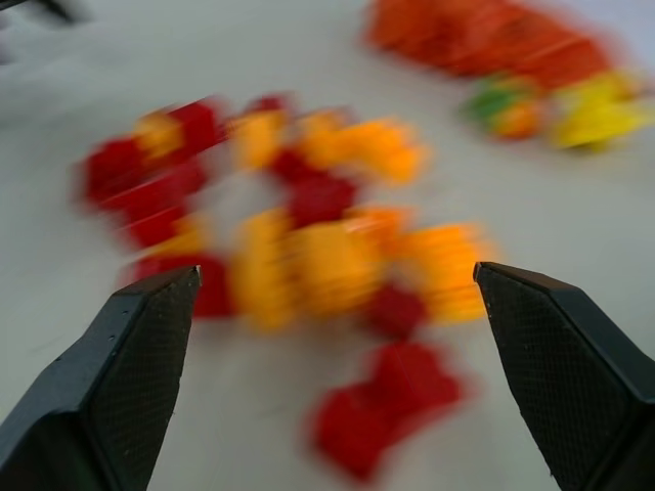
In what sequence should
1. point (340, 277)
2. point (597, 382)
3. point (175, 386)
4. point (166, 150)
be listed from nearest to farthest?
point (597, 382)
point (175, 386)
point (340, 277)
point (166, 150)

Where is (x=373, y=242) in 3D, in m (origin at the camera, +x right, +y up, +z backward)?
(0.025, 0.001, -0.202)

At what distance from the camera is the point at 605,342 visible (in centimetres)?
6.3

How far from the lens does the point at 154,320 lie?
2.94 inches

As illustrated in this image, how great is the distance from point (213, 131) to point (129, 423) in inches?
9.29

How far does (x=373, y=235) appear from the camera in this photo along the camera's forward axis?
204 mm

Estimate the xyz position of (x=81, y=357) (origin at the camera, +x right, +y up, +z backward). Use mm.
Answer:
(-37, -17, -62)

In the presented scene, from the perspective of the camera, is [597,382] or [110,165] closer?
[597,382]

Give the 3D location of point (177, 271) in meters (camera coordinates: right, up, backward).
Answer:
(-0.035, -0.007, -0.099)

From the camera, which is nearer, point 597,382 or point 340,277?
point 597,382

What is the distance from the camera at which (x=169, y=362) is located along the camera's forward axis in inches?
3.22

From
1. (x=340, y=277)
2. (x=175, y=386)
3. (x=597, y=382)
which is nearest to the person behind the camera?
(x=597, y=382)

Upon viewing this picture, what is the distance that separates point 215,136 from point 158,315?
0.218m

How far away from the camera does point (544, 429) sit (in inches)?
2.85

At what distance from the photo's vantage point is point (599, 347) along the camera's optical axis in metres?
0.062

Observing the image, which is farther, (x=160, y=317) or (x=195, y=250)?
(x=195, y=250)

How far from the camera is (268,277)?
0.180 meters

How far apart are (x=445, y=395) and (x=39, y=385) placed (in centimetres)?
13.0

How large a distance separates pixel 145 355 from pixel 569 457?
0.074 metres

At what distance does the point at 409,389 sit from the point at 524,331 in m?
0.077

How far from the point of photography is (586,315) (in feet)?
0.224

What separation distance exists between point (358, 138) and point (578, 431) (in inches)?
8.44

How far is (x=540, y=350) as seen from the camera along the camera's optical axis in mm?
74
